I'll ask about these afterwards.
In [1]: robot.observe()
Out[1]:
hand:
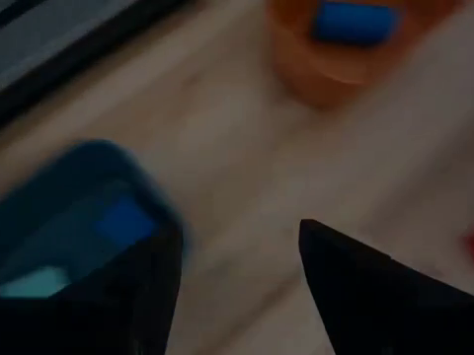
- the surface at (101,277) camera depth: 63 mm
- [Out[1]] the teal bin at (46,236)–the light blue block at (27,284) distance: 36 mm
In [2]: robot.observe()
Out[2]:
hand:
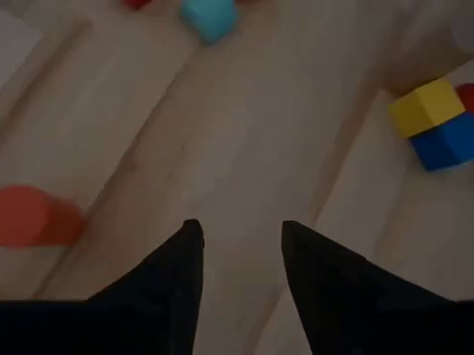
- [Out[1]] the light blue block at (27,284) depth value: 222 mm
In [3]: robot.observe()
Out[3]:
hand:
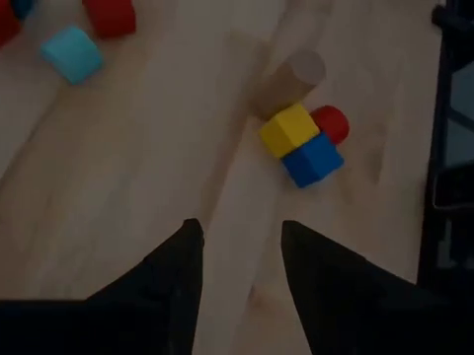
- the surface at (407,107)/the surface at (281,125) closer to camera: the surface at (281,125)
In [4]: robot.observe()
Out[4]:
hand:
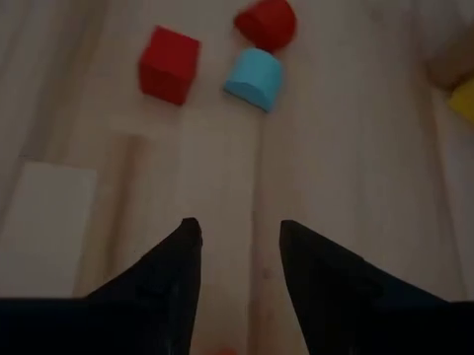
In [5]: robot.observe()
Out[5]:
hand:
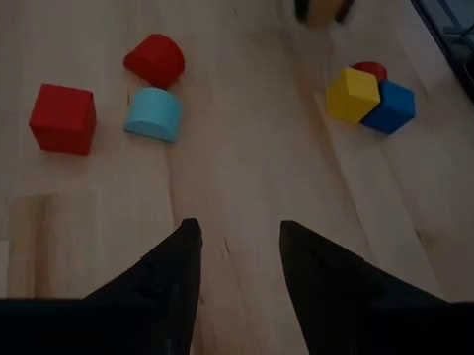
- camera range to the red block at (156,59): 232 mm
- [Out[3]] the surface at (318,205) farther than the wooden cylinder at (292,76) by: 47 mm
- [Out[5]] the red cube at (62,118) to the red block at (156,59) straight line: 85 mm
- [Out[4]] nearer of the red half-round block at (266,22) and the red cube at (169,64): the red cube
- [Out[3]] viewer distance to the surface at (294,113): 255 mm
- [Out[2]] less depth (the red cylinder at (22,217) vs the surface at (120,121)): the red cylinder at (22,217)
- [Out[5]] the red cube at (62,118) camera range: 179 mm
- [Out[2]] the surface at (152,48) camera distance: 229 mm
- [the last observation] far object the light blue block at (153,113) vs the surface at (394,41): the surface at (394,41)
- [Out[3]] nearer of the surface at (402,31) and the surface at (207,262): the surface at (207,262)
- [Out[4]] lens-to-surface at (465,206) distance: 232 mm
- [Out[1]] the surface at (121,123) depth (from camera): 263 mm
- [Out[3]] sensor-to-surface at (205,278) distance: 227 mm
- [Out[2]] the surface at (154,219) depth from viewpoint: 208 mm
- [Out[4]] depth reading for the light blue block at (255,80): 207 mm
